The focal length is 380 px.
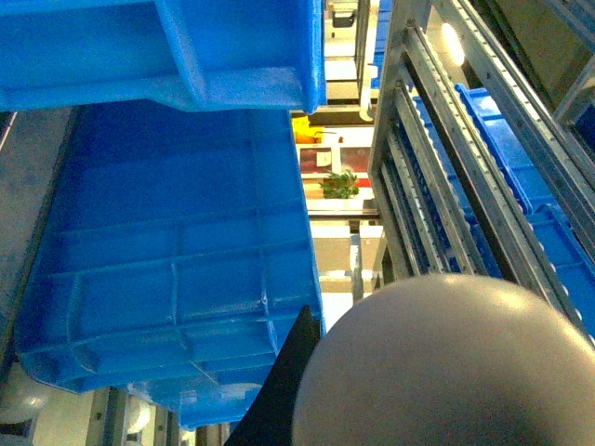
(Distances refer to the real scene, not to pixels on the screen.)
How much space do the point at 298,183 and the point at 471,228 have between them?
2.392 ft

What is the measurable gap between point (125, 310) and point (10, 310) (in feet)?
0.196

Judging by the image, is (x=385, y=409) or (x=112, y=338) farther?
(x=112, y=338)

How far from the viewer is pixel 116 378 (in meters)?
0.244

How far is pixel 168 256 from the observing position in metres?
0.220

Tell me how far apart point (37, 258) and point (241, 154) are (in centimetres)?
14.0

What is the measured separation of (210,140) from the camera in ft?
0.880

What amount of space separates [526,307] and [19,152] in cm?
24.1

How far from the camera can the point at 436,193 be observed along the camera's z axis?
996 millimetres

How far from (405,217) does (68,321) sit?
1178 mm

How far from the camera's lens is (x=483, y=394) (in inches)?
2.47

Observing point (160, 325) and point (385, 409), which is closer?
point (385, 409)

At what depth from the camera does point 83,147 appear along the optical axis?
0.267m

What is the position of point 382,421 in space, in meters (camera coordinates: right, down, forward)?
(0.013, 0.033, 0.065)

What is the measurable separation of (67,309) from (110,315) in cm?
2.4

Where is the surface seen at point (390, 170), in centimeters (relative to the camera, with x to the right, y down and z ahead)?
(31.8, -23.3, 142.0)

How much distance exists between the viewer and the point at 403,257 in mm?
1293

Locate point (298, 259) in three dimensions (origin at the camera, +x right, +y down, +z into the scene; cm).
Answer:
(-0.4, 1.6, 21.7)

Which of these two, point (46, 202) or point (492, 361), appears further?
point (46, 202)

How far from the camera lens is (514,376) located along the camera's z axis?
64mm

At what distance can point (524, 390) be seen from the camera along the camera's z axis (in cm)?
6.2
